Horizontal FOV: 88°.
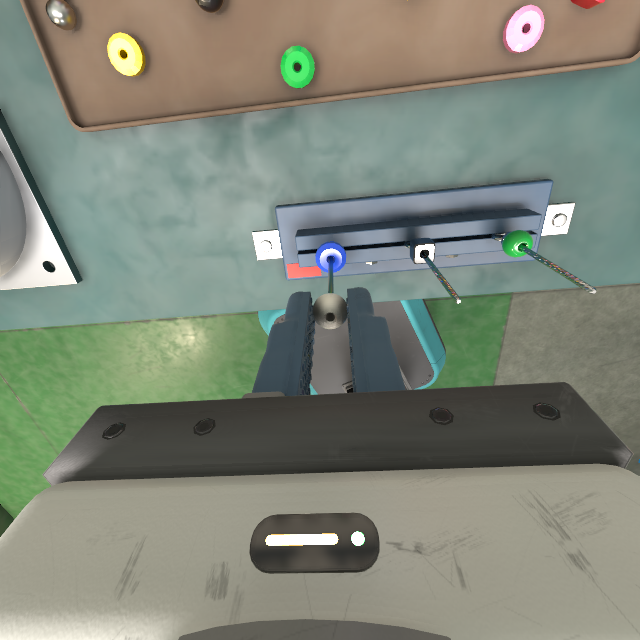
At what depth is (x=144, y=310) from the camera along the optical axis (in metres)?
0.30

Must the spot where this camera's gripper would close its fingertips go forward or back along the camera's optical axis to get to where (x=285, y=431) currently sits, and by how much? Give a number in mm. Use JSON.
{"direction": "back", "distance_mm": 95}

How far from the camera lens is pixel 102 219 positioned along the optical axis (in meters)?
0.26

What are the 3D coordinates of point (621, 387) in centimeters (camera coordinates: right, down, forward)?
(119.0, 26.6, 131.4)

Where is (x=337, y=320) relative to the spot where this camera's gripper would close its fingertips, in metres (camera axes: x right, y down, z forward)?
(0.003, 0.006, -0.009)

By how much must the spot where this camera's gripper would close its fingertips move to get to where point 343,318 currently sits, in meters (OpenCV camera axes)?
(0.006, 0.005, -0.009)

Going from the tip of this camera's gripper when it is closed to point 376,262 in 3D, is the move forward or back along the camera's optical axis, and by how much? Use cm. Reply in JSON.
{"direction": "forward", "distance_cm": 8.9}

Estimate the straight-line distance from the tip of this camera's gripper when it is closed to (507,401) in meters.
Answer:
0.10

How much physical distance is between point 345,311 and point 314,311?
1.4cm

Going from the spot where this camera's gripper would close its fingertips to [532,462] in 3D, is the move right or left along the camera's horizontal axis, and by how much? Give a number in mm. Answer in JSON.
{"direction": "right", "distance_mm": 33}

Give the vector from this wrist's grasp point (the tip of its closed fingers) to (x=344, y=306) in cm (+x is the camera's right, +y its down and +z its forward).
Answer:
(0.6, 0.0, -0.9)

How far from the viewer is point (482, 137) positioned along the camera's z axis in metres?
0.23

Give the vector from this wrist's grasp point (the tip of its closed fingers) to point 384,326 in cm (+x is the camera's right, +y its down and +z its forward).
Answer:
(1.9, 0.9, -3.9)

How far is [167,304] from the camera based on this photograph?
0.984 feet

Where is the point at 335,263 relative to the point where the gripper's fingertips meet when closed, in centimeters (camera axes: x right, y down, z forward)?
(0.5, -3.2, 5.9)

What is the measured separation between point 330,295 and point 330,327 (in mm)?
15

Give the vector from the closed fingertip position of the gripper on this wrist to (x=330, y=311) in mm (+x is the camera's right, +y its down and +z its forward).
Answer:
(0, 2, -12)

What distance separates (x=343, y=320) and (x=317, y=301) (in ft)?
0.05

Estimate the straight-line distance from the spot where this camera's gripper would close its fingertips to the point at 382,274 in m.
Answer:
0.13

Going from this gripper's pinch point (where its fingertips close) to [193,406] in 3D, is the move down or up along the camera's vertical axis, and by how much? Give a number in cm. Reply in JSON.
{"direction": "down", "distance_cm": 2.6}
